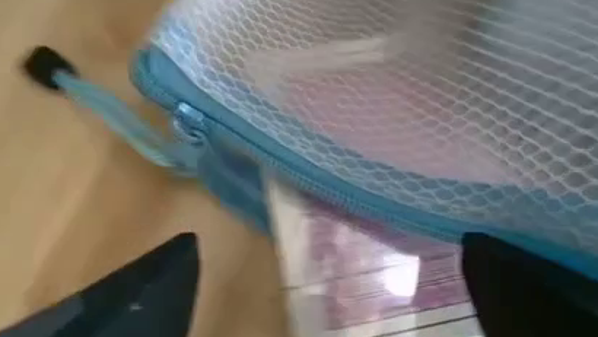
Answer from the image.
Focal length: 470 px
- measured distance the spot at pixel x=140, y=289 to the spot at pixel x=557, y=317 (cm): 7
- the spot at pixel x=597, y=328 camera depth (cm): 7
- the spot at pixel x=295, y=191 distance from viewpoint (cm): 14
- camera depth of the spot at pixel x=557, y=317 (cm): 8
